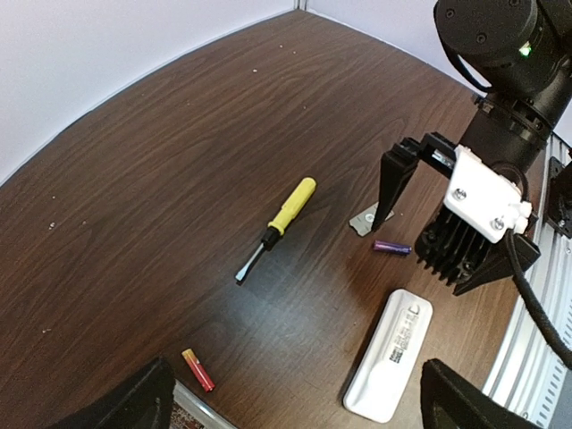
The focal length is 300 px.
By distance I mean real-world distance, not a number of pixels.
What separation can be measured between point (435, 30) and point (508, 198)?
608 mm

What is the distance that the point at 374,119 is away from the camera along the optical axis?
1.456 ft

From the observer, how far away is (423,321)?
27.0 cm

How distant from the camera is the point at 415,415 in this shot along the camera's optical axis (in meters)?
0.240

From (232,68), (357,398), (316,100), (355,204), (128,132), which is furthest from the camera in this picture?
(232,68)

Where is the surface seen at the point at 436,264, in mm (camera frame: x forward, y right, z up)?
(138, 71, -21)

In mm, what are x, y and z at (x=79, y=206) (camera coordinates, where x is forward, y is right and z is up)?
(329, -285, 22)

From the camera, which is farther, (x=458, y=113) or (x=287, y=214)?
(x=458, y=113)

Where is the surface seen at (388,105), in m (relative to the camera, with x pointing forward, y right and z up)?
(0.466, 0.159, 0.198)

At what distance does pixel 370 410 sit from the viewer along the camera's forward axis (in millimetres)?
227

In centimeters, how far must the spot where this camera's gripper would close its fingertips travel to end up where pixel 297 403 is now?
18.9

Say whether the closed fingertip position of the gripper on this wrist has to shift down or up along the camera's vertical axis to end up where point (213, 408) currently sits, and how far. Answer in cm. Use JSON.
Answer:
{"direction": "down", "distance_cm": 11.8}

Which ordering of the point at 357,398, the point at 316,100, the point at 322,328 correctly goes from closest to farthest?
the point at 357,398, the point at 322,328, the point at 316,100

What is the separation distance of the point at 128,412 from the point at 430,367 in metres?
0.094

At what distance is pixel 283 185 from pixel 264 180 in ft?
0.081

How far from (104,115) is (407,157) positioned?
1.565 ft

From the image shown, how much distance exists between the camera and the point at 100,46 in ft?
1.264

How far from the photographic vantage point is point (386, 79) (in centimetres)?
51.2

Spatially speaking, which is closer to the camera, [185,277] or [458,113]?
[185,277]

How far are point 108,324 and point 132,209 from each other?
14.2 cm

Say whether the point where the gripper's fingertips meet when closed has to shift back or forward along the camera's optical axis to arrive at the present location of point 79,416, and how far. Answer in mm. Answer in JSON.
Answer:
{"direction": "back", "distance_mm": 42}

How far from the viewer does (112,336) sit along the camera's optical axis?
257 mm

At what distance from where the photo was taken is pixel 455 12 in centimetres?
11.5

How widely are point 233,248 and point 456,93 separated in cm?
53.5

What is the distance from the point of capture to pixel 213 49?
1.737 ft

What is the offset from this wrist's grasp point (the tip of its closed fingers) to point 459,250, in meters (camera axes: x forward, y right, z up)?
(0.036, 0.078, 0.040)
